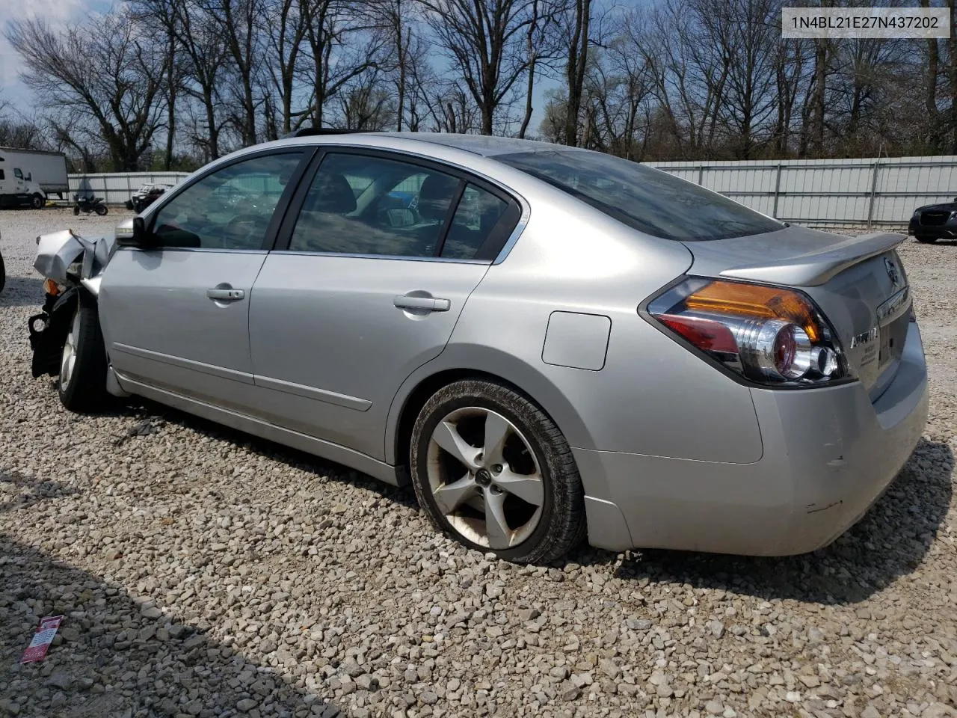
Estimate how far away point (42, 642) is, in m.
2.438
